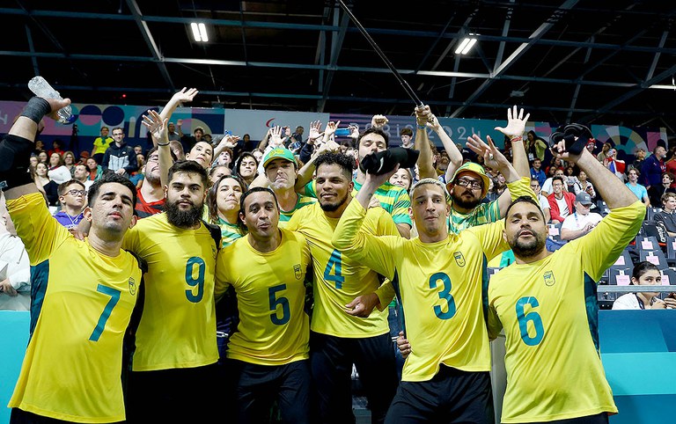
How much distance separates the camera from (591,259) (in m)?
3.02

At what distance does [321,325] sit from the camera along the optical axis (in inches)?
135

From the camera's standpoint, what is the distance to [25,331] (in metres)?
3.92

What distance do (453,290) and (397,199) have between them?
148 cm

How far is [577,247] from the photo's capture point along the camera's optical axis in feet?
10.2

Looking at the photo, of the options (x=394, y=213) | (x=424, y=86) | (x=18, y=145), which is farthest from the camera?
(x=424, y=86)

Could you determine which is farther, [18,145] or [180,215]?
[180,215]

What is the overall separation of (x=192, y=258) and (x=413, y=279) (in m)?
1.54

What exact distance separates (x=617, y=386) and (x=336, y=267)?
103 inches

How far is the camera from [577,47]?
15070 millimetres

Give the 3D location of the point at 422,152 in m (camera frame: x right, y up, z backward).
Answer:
(0.81, 0.57, -4.59)

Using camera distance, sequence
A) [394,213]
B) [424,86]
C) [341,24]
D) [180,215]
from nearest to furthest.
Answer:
[180,215] → [394,213] → [341,24] → [424,86]

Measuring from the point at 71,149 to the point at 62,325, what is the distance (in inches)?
480

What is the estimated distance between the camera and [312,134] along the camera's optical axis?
20.5ft

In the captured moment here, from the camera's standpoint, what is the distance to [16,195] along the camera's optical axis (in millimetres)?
2768

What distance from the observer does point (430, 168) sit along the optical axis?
4664mm

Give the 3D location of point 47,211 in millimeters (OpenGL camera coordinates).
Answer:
(-1749, 3, -2887)

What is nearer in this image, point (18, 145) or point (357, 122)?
point (18, 145)

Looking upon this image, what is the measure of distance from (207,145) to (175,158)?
49cm

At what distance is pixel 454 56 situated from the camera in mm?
16719

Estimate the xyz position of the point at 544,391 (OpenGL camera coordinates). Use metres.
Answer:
(1.21, -1.05, -2.80)

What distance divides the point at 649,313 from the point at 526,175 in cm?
186

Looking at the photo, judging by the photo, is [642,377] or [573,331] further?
[642,377]
